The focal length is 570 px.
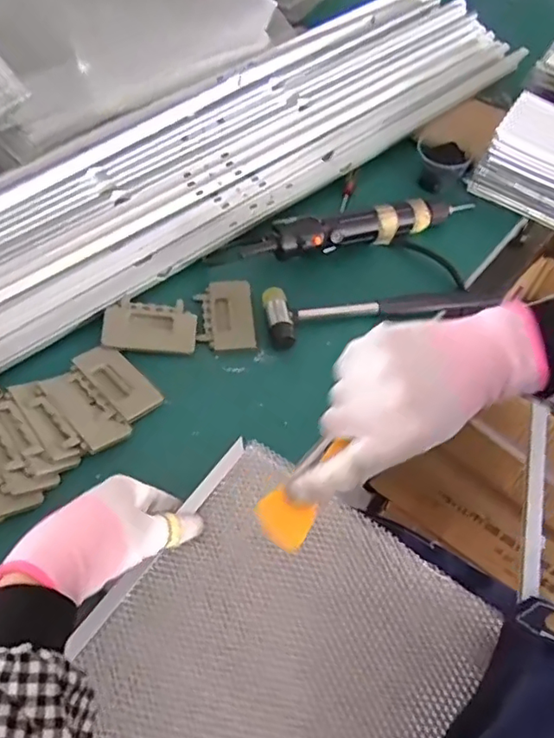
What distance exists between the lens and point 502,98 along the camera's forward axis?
0.757 m

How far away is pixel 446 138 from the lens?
69.5cm

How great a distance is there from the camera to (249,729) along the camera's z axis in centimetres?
38.4

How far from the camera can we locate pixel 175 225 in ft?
1.978

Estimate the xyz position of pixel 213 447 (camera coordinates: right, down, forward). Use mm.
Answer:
(-56, 70, 512)

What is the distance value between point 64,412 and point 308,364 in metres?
0.228

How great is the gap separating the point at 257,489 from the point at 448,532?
21.92 inches

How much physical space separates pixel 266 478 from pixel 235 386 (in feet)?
0.364

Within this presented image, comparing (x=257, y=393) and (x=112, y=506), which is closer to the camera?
(x=112, y=506)

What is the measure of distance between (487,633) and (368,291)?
38.6 cm

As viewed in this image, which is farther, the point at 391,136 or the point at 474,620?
the point at 391,136

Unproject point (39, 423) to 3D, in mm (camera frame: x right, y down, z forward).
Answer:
(-200, 46, 481)

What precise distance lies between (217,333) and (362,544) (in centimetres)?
25.0

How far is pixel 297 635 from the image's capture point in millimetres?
416

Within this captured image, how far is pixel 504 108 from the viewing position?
2.454 ft

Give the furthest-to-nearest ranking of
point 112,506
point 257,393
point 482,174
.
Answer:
point 482,174 → point 257,393 → point 112,506

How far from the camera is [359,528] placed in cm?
42.9

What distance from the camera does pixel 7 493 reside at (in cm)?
44.5

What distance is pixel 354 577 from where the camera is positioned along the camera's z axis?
0.425m

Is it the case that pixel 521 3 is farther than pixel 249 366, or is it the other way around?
pixel 521 3

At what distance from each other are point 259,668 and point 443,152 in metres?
0.585

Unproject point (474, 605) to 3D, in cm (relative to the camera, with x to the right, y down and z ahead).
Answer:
(14.0, 16.7, 40.6)

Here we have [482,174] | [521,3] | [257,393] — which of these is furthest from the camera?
[521,3]
